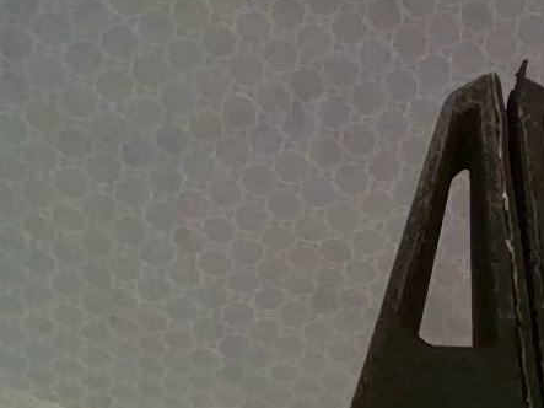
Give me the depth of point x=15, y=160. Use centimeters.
Roughly 19.0 cm.
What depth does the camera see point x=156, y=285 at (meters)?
Approximately 0.198 m.
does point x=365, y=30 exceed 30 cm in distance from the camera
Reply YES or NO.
NO
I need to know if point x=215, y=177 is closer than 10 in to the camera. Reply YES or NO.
YES
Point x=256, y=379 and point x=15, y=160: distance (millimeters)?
Estimated: 78 mm.
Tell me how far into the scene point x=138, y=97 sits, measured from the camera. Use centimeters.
Approximately 18.0 cm.
